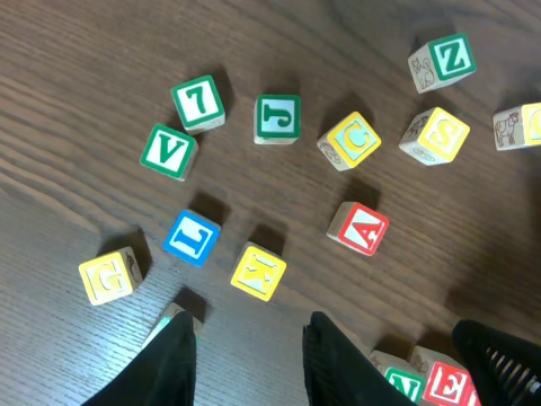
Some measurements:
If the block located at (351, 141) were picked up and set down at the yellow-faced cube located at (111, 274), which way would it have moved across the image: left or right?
left

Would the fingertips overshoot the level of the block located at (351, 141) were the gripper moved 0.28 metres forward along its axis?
yes

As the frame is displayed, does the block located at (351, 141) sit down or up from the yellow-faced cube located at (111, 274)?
up

